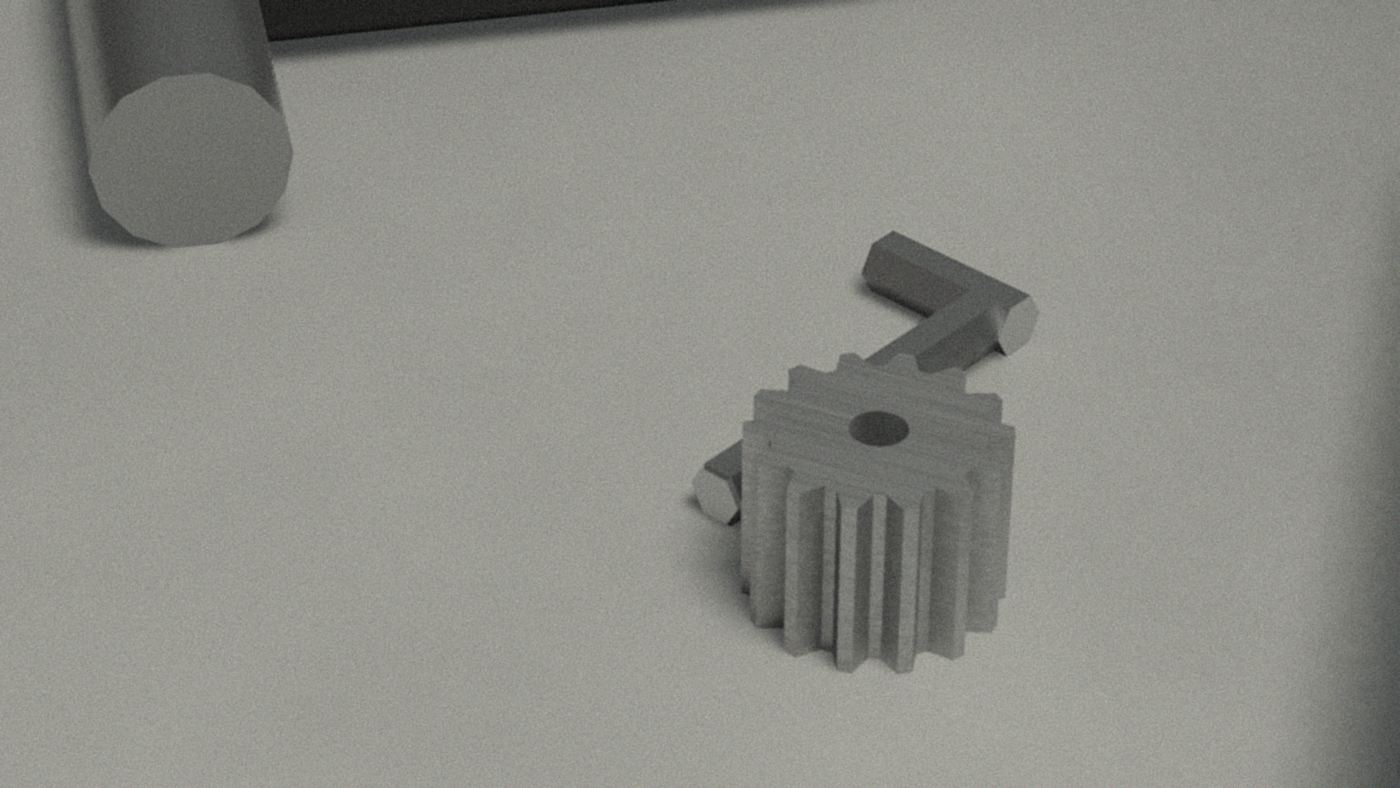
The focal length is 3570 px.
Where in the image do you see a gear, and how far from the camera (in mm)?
(876, 511), 396 mm

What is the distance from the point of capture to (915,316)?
0.465 meters

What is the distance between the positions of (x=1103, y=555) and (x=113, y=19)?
0.510 feet

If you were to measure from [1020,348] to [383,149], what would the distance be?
99 mm

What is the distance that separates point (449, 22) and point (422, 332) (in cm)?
7.5

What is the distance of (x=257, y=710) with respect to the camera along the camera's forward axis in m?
0.400

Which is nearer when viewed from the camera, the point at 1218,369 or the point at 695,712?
the point at 695,712

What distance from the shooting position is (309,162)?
0.497 m

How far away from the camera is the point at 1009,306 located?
1.489 feet

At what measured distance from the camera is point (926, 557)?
0.401 metres

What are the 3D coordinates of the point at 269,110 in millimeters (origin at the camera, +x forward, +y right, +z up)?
(470, -57, 37)

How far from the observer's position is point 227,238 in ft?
1.573

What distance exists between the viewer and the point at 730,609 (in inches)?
16.35

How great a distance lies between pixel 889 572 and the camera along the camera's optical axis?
0.400m

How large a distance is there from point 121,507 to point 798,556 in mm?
87

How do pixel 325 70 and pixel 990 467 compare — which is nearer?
pixel 990 467

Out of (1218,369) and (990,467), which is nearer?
(990,467)

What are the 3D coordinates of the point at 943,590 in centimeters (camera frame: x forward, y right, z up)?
(40.3, 2.7, -2.2)
